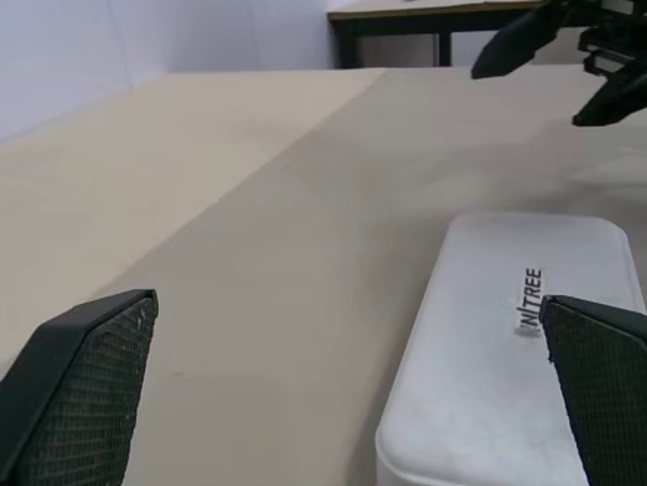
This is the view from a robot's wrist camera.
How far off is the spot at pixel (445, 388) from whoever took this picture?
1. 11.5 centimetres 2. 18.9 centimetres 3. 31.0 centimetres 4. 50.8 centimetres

2.

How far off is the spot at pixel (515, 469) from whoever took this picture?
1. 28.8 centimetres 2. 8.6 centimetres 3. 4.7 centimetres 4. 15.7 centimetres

4.

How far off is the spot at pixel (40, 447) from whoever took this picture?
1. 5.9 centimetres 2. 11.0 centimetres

1.

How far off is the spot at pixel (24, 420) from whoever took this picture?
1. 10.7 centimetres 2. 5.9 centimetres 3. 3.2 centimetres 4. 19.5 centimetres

2.

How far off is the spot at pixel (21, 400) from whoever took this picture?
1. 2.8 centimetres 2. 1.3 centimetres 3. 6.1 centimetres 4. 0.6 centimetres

3.

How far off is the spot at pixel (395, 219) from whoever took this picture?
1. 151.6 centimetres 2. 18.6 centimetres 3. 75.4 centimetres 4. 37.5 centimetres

4.

